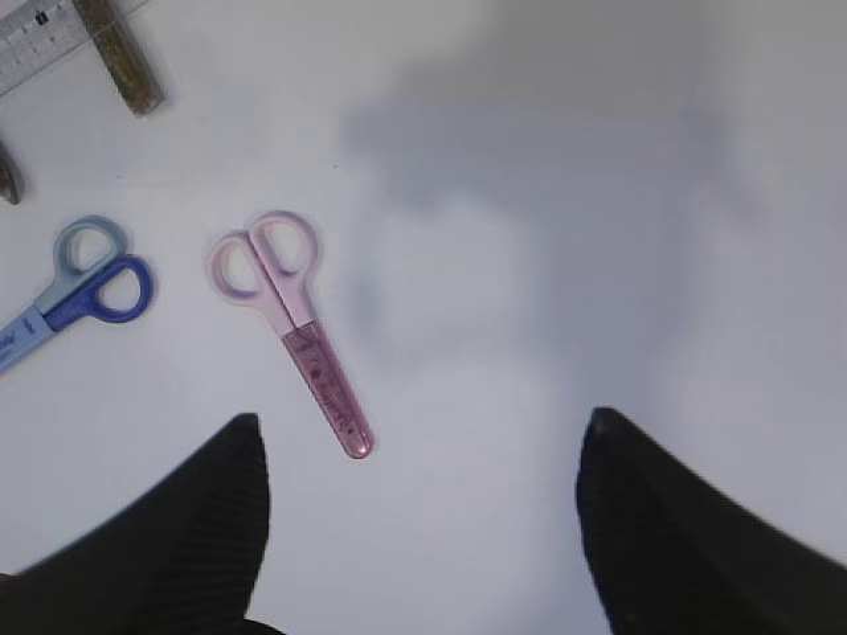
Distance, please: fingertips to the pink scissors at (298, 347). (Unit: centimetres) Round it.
20
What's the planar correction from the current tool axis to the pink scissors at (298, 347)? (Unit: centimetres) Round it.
left by 5, down by 8
